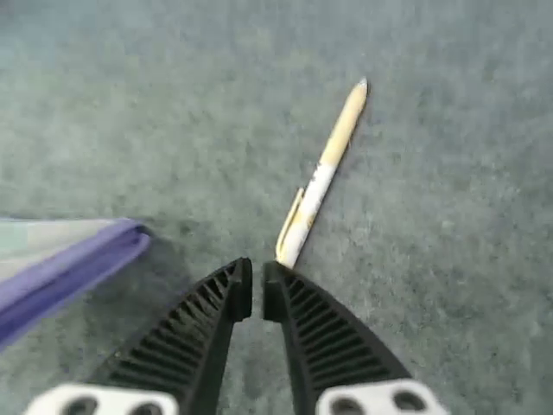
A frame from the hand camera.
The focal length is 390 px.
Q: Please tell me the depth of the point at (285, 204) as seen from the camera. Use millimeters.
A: 239 mm
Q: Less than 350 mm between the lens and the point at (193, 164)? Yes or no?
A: Yes
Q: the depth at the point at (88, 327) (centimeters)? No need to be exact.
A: 23 cm
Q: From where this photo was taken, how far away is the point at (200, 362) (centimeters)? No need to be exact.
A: 9 cm
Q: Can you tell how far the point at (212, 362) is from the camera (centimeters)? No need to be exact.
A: 9 cm
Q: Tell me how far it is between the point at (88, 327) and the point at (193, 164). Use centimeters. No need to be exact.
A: 12 cm
